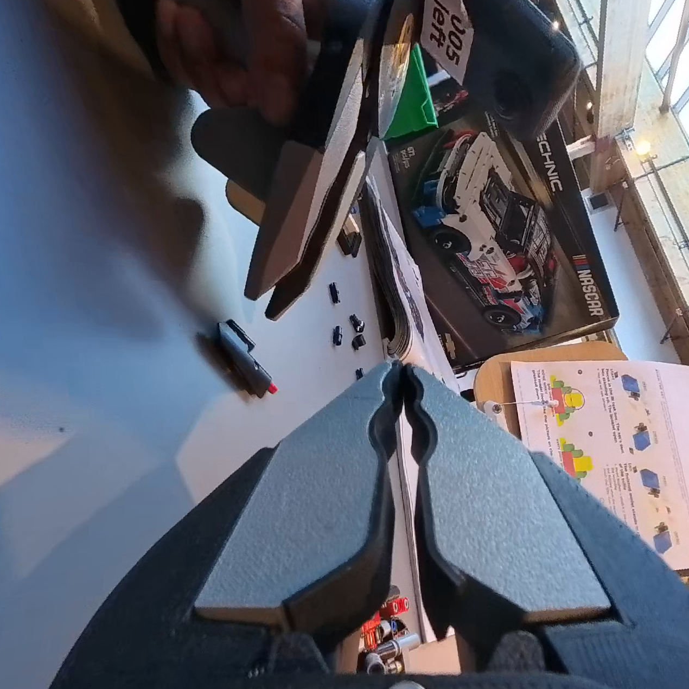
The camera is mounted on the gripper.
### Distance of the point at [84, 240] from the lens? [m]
I'd say 0.169 meters.

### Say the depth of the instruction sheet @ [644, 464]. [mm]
514 millimeters.

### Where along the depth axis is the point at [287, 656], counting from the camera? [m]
0.054 meters.

